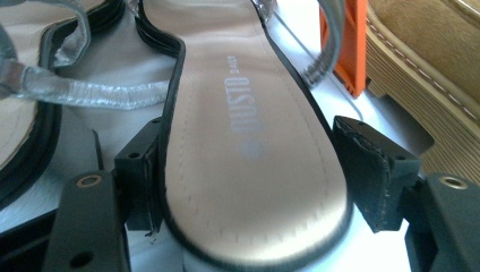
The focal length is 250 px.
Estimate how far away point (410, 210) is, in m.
0.068
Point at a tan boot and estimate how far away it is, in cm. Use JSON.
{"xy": [423, 31], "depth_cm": 12.9}
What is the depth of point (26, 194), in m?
0.073
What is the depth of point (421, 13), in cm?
13.0
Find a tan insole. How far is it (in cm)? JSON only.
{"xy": [255, 185], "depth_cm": 6.5}
